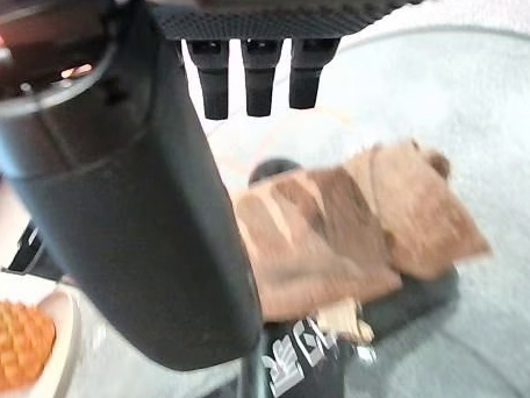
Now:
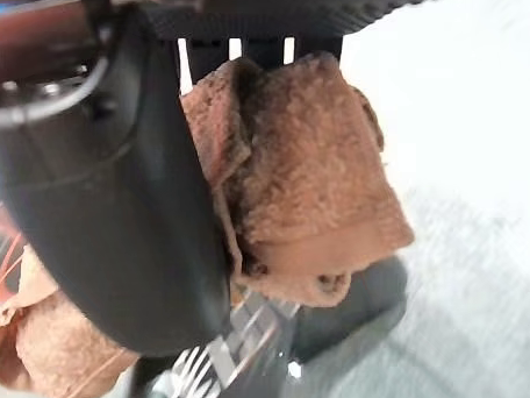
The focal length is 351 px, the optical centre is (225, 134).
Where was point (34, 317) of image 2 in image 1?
hidden
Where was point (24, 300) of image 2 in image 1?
hidden
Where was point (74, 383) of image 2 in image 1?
hidden
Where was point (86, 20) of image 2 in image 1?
on the gripper
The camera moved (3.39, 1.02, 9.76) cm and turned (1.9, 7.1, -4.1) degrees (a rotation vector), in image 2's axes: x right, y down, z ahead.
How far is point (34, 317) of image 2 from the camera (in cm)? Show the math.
In image 1: hidden, so can't triangulate
Depth ≈ 13.2 cm
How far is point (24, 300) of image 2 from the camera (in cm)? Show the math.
In image 1: hidden, so can't triangulate
Depth ≈ 12.8 cm
